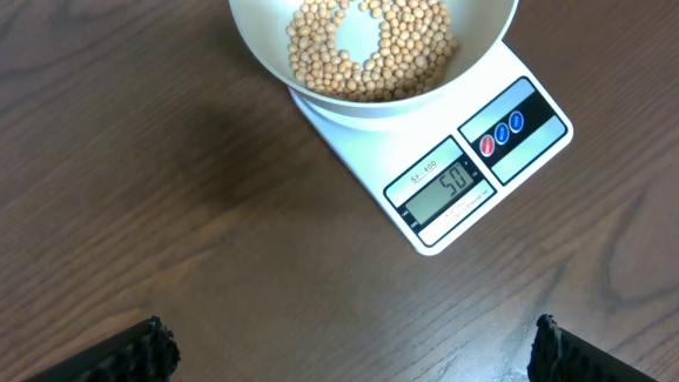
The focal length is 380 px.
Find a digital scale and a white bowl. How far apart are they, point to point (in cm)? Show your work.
Digital scale: pixel (439, 159), depth ≈ 28.6 cm
White bowl: pixel (260, 31), depth ≈ 24.0 cm
Offset in the image plane ≈ 14.4 cm
Depth offset = 28.6 − 24.0 = 4.6 cm
Total distance = √(offset in the image plane² + depth offset²) = √(14.4² + 4.6²) = 15.1 cm
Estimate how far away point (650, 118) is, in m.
0.308
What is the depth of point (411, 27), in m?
0.276
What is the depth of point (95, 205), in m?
0.309
